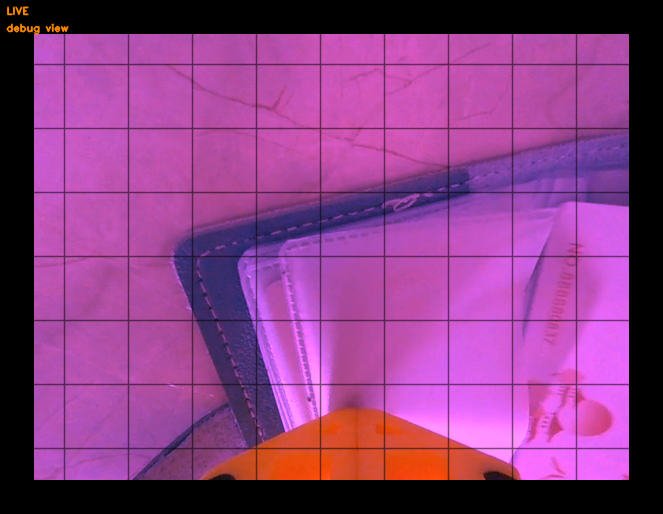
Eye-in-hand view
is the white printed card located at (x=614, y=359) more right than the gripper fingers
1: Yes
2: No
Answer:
1
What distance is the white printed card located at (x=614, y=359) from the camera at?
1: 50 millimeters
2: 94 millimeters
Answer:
2
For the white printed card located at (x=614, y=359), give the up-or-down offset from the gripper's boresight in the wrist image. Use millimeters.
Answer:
14 millimeters up
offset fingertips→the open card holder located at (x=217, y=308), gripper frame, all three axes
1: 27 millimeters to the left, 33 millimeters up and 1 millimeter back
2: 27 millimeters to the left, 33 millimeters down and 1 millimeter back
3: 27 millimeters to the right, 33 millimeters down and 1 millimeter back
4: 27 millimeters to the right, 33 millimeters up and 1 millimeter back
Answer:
1
